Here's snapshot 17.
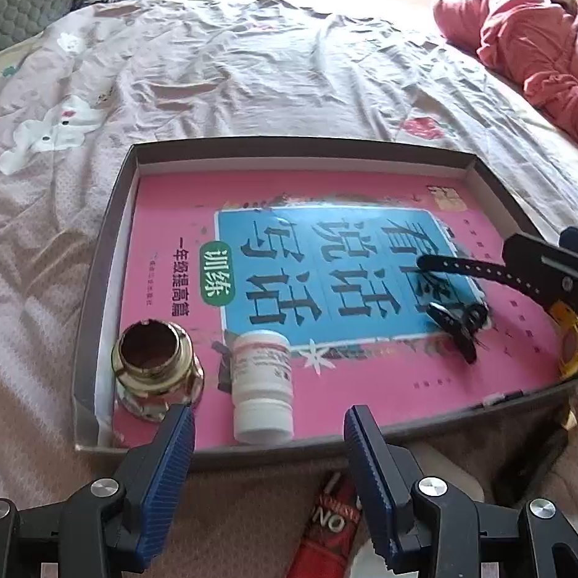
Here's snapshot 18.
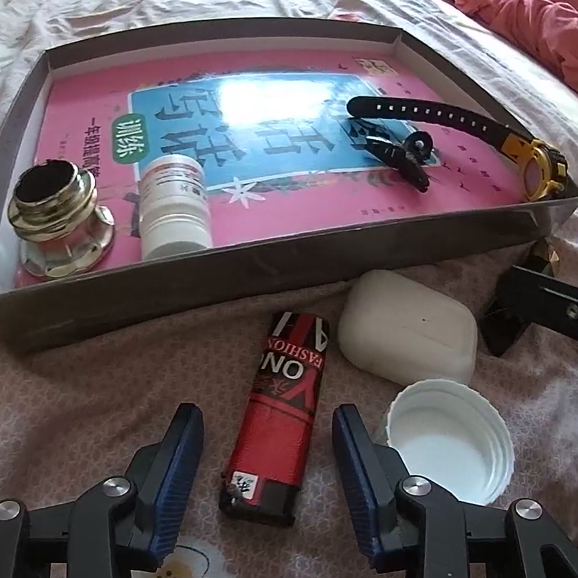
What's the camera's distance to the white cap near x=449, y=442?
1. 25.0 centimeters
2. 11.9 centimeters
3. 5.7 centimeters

2. 11.9 centimeters

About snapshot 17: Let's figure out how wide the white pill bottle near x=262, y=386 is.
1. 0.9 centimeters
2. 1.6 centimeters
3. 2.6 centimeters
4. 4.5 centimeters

3. 2.6 centimeters

